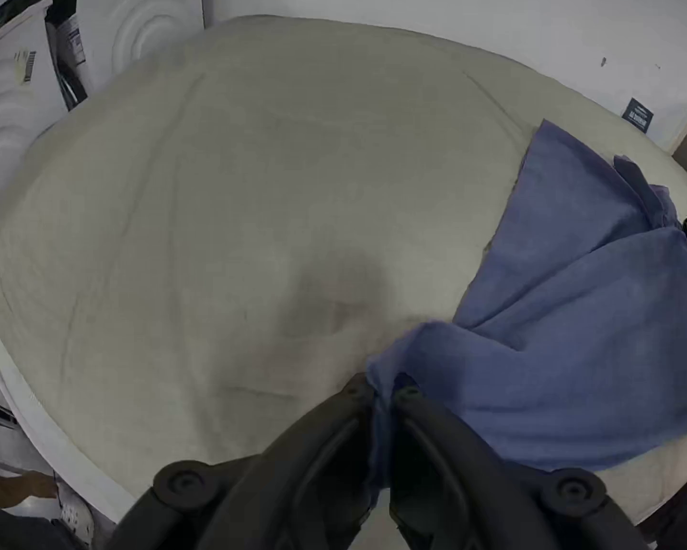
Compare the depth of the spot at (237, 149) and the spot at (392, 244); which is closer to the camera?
spot at (392, 244)
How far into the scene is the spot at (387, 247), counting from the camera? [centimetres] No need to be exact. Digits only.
16
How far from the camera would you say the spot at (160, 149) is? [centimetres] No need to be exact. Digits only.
22
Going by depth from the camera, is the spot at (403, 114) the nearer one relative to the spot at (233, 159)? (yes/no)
No.
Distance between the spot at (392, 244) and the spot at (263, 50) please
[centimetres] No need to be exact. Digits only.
48
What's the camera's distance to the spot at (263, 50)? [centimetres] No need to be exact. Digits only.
38
